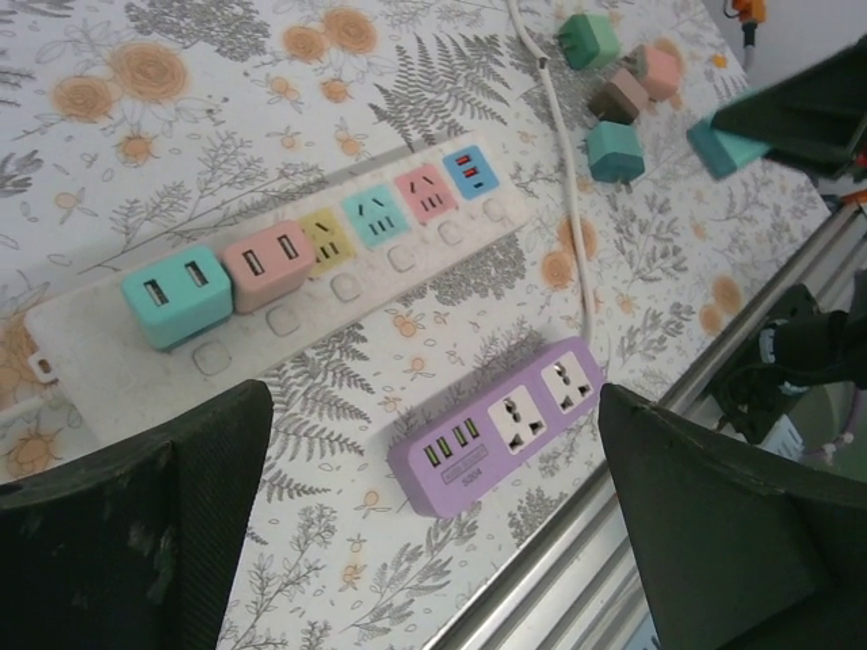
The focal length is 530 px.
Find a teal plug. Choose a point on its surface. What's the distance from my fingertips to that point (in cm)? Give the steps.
Where the fingertips would meet: pixel (432, 393), depth ≈ 14.9 cm
Teal plug: pixel (588, 39), depth ≈ 47.0 cm
Ahead = object depth - fingertip depth = 47.0 - 14.9 = 32.1 cm
Right of the fingertips ≈ 14.2 cm
Down from the fingertips ≈ -27.5 cm
Distance = √(ahead² + right² + down²) = √(32.1² + 14.2² + (-27.5)²) = 44.6 cm
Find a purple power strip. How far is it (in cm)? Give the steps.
Position in the image: (470, 447)
Edges: (478, 394), (522, 462)
Size in the image = √((522 - 478)² + (462 - 394)²) = 81 px
True size ≈ 5.1 cm
Distance from the camera = focal length · true size / size in the image = 530 · 5.1 / 81 = 33.4 cm
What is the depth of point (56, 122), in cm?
29.1
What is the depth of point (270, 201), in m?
0.333
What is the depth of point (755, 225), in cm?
55.6
